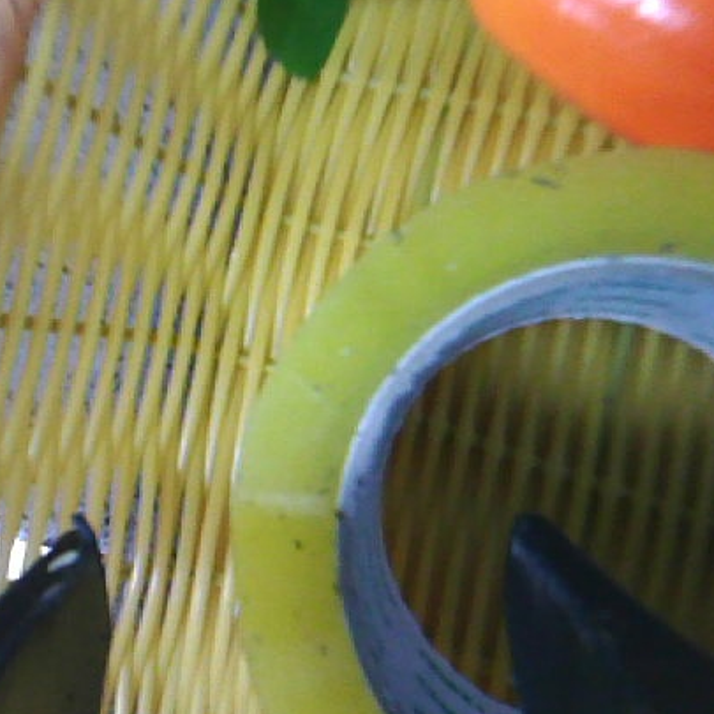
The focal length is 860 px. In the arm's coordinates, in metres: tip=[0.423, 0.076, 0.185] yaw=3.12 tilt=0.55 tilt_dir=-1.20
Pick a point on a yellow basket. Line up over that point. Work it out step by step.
Yellow basket: at (129, 203)
Where the gripper would land: (314, 577)
Error right in the image ≈ -0.038 m
Error up in the image ≈ 0.066 m
Image right, in the arm's axes = (cos(yaw), sin(yaw)) = (cos(3.12), sin(3.12)) = (-1.000, 0.022)
Image up, in the arm's axes = (-sin(yaw), cos(yaw)) = (-0.022, -1.000)
Move = error right × image right + error up × image up = -0.038 × (-1.000, 0.022) + 0.066 × (-0.022, -1.000) = (0.037, -0.067) m
New position = tip + move = (0.423, 0.076) + (0.037, -0.067) = (0.460, 0.009) m
Distance to move = √(0.037² + (-0.067)²) = 0.077 m
Lined up to begin with (within 0.02 m)? 0.077 ≥ 0.02, so no
